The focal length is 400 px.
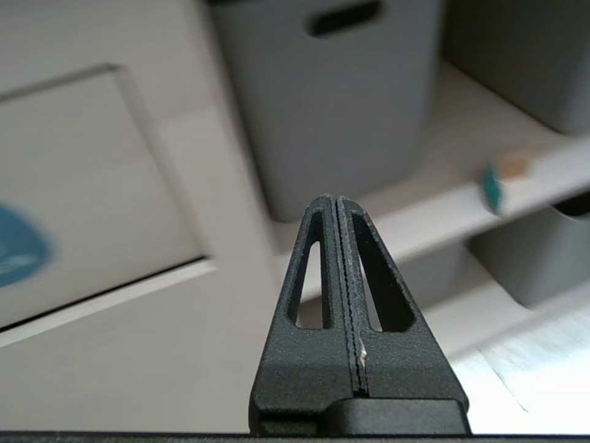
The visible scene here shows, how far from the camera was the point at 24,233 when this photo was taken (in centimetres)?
29.8

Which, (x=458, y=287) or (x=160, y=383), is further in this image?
(x=458, y=287)

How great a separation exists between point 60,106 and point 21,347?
243 mm

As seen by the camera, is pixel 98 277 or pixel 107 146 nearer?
pixel 107 146

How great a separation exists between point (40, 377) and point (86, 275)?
0.140m

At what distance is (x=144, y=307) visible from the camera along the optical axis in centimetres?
38.2

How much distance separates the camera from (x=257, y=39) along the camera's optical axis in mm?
352

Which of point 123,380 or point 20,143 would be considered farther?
point 123,380

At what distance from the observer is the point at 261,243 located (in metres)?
0.381

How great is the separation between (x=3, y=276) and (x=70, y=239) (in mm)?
64

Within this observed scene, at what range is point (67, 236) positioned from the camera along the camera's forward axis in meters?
0.314

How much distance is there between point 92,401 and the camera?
1.504 ft

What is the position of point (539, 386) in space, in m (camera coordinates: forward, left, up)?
(0.768, -0.482, -0.325)

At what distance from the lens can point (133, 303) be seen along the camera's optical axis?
37.3 cm

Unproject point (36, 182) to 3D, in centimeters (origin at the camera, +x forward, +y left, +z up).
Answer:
(27.3, 17.7, 2.7)

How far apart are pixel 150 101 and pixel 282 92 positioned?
170mm

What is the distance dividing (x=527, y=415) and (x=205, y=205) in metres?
0.759

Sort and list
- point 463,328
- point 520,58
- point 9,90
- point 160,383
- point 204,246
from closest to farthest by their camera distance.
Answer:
point 9,90
point 204,246
point 160,383
point 520,58
point 463,328

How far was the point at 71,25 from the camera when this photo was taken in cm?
21.7

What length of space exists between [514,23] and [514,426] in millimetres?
697

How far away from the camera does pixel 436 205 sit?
1.791ft

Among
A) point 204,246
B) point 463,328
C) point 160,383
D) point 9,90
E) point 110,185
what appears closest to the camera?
point 9,90

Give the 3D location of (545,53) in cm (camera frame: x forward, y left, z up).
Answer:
(56.6, -35.9, 24.0)
